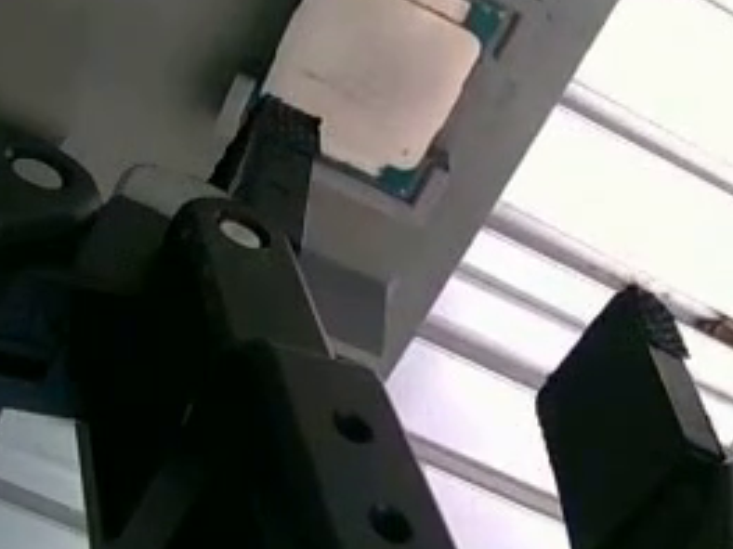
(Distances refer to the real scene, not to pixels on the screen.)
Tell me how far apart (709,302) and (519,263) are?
56 mm

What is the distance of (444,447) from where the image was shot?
34.0cm

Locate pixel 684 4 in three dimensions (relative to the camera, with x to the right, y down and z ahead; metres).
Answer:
(0.078, -0.067, 0.273)

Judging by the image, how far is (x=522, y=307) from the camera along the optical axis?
31.7cm

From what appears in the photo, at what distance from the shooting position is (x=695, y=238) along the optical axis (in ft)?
1.00

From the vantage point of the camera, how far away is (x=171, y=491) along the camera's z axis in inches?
3.87

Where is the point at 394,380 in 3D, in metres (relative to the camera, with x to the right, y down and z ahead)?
(0.008, 0.031, 0.327)

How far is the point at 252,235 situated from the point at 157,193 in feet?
0.04

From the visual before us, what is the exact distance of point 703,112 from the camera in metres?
0.29

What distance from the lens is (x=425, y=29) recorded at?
0.843 feet

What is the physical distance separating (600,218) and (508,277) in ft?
0.10

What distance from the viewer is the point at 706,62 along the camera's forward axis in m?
0.28

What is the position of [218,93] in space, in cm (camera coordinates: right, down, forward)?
(-3.7, -4.6, 28.1)

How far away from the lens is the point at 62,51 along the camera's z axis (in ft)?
0.91

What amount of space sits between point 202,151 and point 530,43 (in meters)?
0.09

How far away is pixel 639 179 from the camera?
295mm
